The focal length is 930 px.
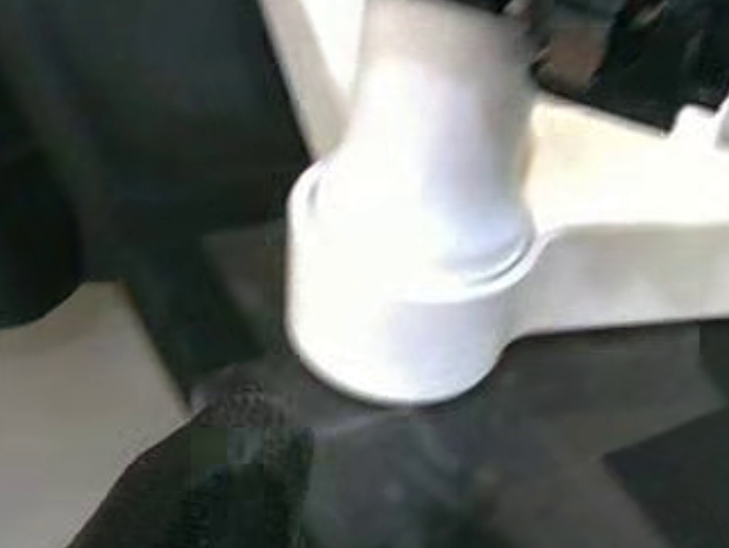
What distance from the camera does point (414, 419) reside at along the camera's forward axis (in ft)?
0.707

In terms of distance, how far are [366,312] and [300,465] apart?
0.341ft

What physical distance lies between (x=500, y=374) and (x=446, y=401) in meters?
0.018

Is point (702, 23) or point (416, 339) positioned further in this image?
point (416, 339)

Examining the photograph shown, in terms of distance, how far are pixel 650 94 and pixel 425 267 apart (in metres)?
0.077

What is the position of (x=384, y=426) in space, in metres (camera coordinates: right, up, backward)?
(0.005, -0.035, -0.213)

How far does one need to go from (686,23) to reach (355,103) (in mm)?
88

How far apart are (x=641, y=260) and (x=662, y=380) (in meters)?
0.033

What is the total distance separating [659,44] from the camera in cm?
11.7

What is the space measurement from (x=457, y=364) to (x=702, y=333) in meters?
0.087

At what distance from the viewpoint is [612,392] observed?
23.0 centimetres

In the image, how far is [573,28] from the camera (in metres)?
0.119

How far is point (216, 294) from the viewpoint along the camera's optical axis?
0.754 ft

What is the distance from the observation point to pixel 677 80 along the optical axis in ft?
0.392

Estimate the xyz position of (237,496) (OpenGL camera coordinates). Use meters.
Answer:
(-0.011, -0.019, -0.082)

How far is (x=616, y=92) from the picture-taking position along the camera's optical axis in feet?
0.423

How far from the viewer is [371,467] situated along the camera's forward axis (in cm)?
20.5

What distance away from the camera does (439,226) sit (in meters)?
0.190

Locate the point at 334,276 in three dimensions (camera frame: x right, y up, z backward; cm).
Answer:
(-0.6, -0.1, -20.0)
